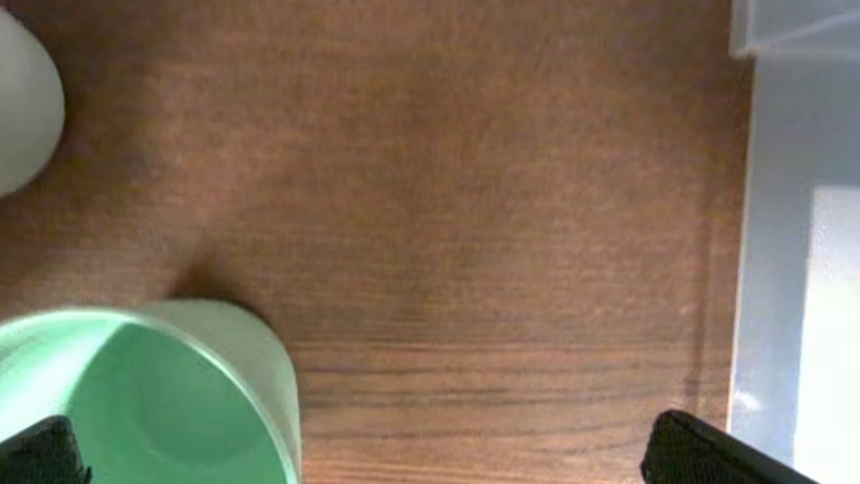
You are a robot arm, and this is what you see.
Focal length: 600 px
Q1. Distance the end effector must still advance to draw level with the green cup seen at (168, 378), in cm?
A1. Around 7.7 cm to go.

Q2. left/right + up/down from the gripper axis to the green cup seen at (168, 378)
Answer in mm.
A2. The gripper should go 63 mm left and 50 mm down.

